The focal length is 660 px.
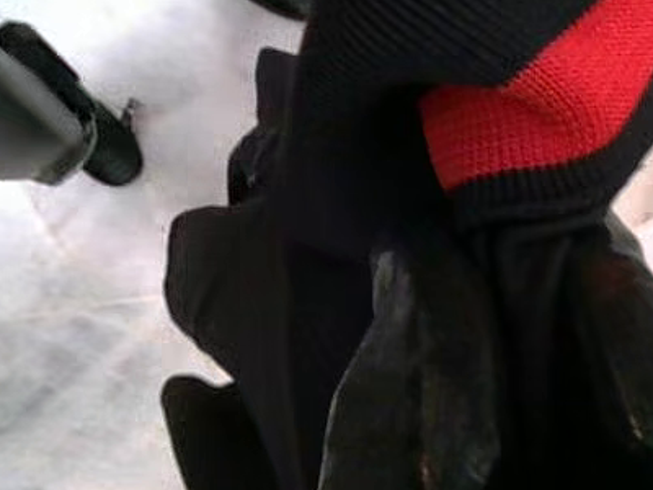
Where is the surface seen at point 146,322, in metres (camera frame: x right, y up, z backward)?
(-0.204, -0.089, -0.774)

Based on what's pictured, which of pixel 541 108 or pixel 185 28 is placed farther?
pixel 185 28

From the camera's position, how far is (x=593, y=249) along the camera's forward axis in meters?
0.070

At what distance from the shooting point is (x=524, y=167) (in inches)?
2.85

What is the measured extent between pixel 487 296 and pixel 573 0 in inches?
1.31

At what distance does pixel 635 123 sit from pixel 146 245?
0.728 m

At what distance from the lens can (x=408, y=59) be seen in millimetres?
70

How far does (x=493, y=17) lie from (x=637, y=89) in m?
0.021

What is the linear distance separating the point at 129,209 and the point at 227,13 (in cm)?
24.7

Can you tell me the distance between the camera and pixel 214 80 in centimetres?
75.2

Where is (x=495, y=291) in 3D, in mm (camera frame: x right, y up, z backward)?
(19, -5, -71)

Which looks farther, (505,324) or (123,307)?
(123,307)

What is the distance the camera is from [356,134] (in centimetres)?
8.5

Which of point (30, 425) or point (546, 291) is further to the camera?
point (30, 425)

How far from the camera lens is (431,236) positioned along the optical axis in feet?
0.258

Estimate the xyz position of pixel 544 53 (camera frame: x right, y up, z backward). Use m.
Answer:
(0.024, 0.021, -0.068)

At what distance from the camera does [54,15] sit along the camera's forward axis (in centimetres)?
72.6

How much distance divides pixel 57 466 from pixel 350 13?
0.819 meters

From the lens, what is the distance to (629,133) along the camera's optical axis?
0.074 metres

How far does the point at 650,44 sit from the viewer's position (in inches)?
2.83

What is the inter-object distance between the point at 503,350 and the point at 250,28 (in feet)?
2.426
